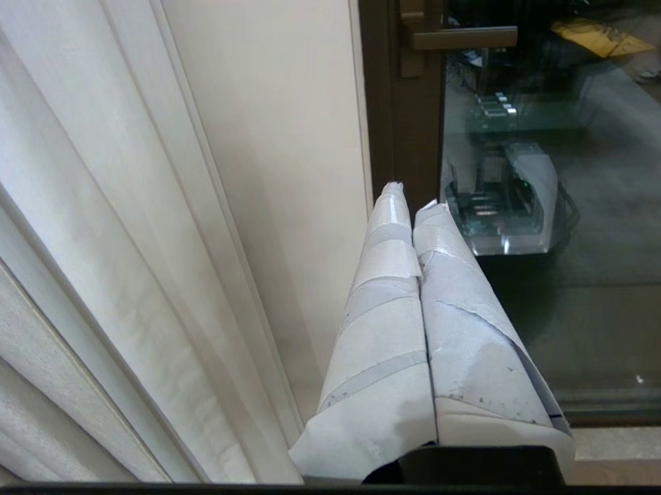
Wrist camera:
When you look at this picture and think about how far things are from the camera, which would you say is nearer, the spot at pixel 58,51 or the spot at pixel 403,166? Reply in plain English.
Weighing the spot at pixel 58,51 against the spot at pixel 403,166 for camera distance, the nearer is the spot at pixel 58,51.
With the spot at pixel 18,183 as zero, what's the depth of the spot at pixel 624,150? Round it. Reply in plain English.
The range offset of the spot at pixel 624,150 beyond the spot at pixel 18,183 is 0.30 m.
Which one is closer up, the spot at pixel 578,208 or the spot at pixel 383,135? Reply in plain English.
Between the spot at pixel 578,208 and the spot at pixel 383,135, the one that comes first in depth is the spot at pixel 383,135.
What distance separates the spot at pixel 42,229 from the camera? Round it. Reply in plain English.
The depth of the spot at pixel 42,229 is 0.40 m.
